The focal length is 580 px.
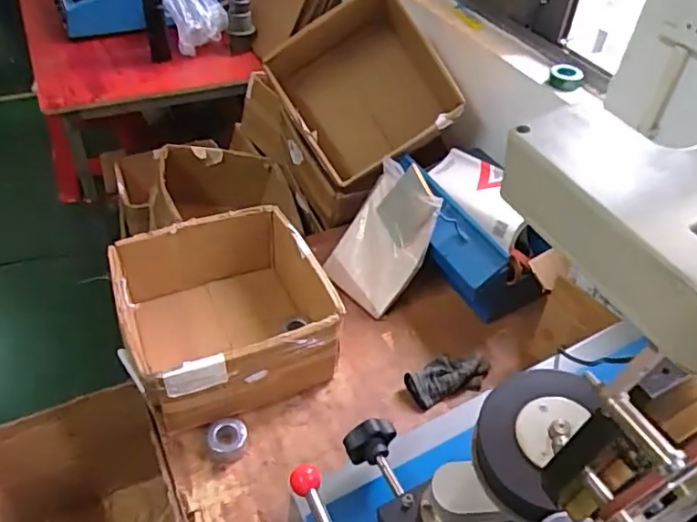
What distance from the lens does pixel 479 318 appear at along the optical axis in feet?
3.842

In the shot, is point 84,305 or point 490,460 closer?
point 490,460

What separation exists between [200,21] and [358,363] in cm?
123.1

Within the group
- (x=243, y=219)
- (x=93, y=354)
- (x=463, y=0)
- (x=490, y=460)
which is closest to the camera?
(x=490, y=460)

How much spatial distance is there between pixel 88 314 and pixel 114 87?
2.196 feet

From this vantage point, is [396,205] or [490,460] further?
[396,205]

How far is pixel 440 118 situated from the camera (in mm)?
1191

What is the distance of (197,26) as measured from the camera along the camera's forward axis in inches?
68.82

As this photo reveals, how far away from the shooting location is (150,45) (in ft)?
6.227

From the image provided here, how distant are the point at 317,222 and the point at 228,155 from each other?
0.300 metres

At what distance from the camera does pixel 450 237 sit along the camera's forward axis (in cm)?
108.8

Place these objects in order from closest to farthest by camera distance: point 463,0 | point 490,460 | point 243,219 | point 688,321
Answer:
point 688,321 → point 490,460 → point 243,219 → point 463,0

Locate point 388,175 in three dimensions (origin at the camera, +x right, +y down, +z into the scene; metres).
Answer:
(0.080, -0.171, 1.167)

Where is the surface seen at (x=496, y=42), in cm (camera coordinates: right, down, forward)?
(33.4, -49.2, 130.9)

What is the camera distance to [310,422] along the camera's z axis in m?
0.984

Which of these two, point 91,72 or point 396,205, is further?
point 91,72

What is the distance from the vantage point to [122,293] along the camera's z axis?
0.953 metres

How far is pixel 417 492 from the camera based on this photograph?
0.628 metres

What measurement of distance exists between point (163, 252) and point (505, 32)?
2.891 feet

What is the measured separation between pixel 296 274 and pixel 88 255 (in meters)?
0.963

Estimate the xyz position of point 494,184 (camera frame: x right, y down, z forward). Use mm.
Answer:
(289, -151, 1154)

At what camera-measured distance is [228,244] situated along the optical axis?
44.11 inches

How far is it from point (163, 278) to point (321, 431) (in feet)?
1.353
